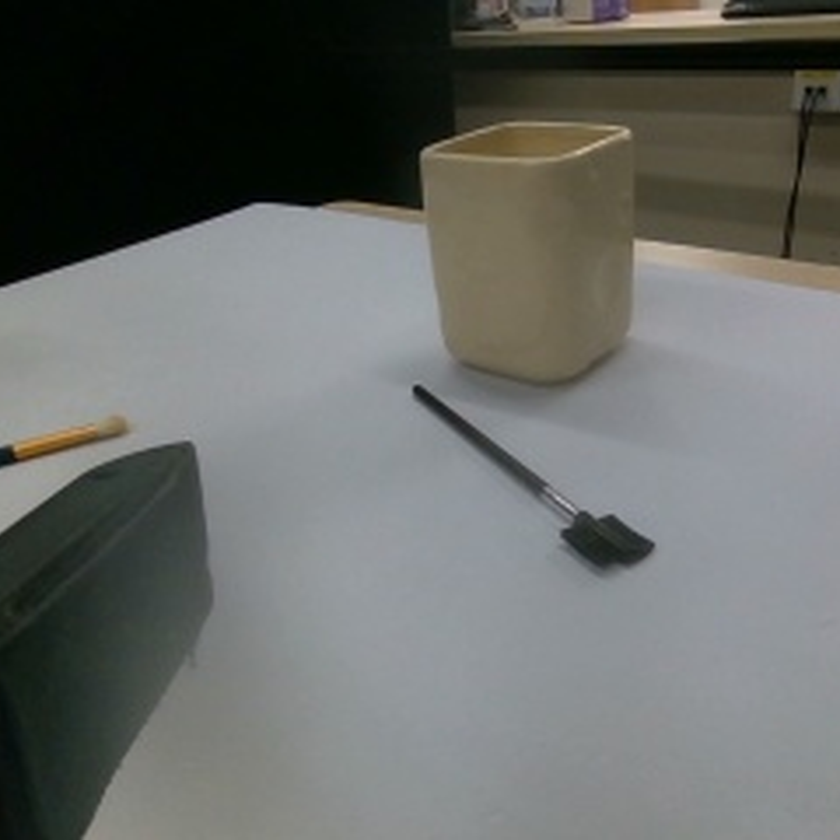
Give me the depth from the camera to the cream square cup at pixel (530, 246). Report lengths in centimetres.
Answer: 33.4 centimetres.
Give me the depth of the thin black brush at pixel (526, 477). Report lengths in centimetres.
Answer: 30.5 centimetres.
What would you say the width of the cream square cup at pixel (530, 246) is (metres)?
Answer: 0.098 metres.
